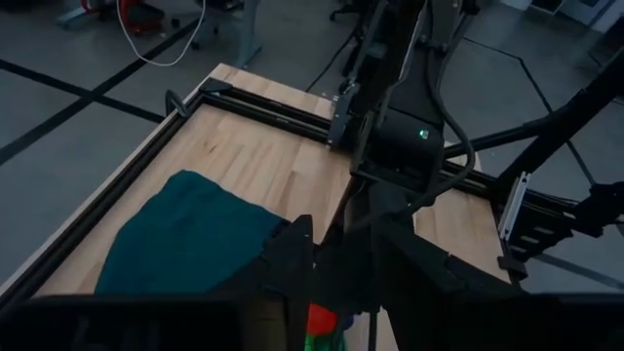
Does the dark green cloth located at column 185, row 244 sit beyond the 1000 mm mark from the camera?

No

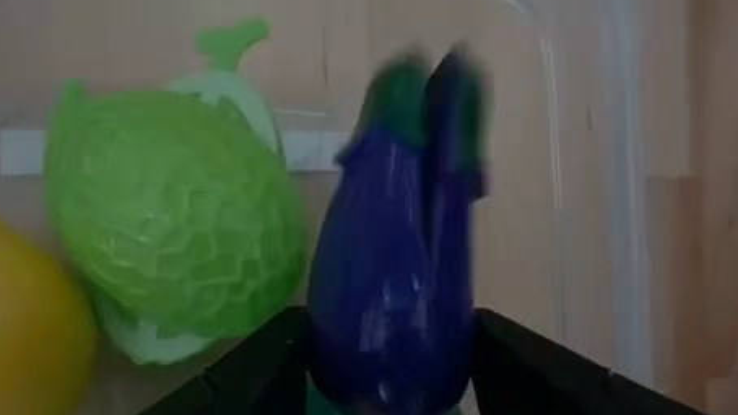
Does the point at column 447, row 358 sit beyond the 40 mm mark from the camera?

Yes

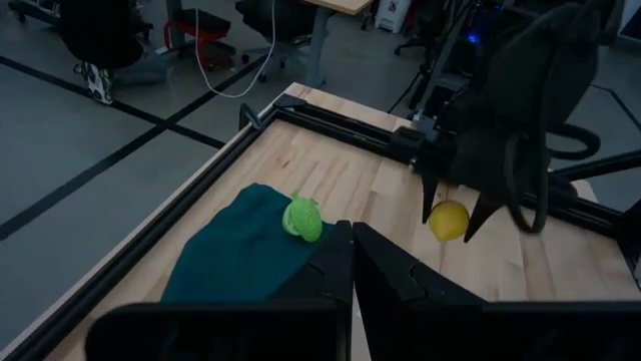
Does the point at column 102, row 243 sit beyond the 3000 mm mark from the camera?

No

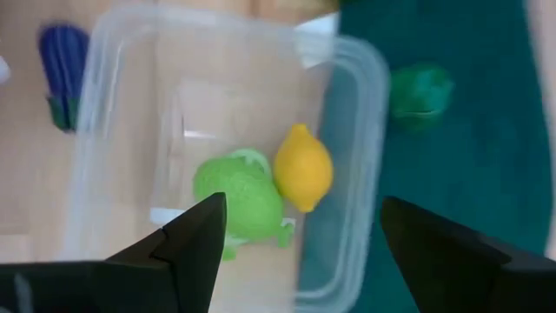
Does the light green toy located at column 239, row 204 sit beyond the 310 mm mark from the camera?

No

